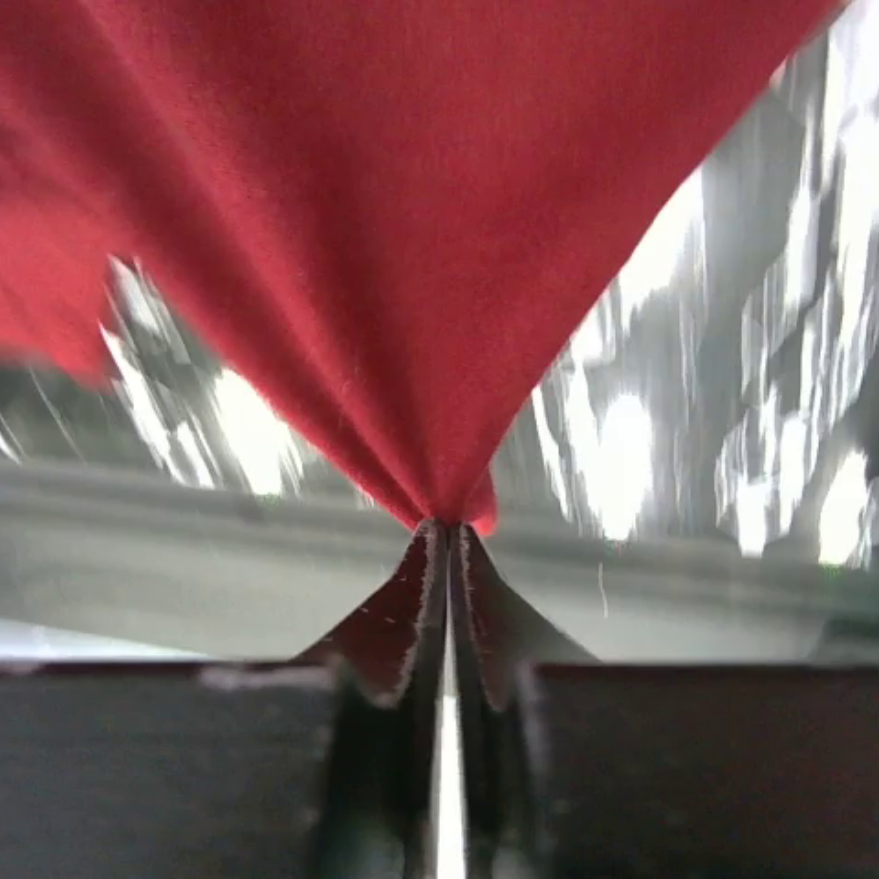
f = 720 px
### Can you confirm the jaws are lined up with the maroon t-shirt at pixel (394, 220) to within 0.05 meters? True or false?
True

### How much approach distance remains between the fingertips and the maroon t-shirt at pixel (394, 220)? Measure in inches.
4 inches

